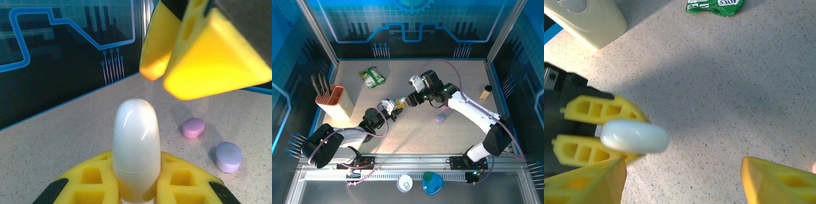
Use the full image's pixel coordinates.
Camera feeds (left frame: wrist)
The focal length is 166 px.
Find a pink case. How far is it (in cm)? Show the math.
Pixel: (193, 127)
Edges: (181, 128), (204, 128)
Size in pixels = 204 − 181 = 23 px
Physical size ≈ 5.1 cm
Distance = focal length × physical size ÷ size in pixels = 166 × 5.1 ÷ 23 = 36.8 cm
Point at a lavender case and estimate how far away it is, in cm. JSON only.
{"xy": [228, 156], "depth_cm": 28.5}
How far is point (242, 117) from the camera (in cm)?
42.9
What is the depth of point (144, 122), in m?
0.064
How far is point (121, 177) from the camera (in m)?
0.062
